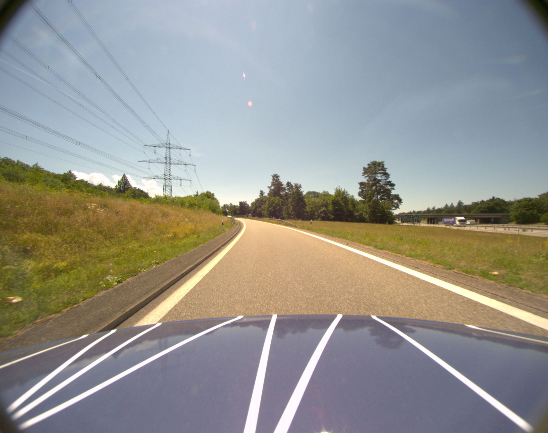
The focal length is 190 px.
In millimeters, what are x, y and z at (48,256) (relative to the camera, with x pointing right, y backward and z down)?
(-6393, -5434, 1074)

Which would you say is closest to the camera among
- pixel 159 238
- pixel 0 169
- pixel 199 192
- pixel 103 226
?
pixel 103 226

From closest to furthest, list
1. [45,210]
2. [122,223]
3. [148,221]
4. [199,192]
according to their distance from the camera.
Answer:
[45,210] → [122,223] → [148,221] → [199,192]

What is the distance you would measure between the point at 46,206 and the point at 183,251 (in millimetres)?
5208

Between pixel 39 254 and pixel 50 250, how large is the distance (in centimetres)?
62

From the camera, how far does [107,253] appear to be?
709 centimetres

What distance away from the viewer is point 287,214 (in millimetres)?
54003

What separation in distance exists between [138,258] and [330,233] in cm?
1315

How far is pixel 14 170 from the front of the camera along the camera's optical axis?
46225 mm

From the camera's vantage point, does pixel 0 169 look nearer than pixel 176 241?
No

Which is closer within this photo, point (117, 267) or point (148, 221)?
point (117, 267)

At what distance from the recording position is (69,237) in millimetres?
6799

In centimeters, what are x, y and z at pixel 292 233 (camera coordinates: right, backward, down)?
(150, -1646, 126)

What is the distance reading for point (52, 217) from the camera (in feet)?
22.6

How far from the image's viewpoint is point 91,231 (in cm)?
787

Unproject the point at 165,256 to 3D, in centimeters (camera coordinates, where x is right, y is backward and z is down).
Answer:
(-406, -710, 141)

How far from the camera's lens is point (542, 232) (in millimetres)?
32639

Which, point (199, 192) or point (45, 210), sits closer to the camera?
point (45, 210)

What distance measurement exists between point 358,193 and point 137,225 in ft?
199

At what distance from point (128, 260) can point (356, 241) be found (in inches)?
408

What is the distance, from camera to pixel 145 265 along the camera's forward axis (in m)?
6.18

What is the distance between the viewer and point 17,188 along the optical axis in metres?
8.84

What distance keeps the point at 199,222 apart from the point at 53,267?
16.0 m
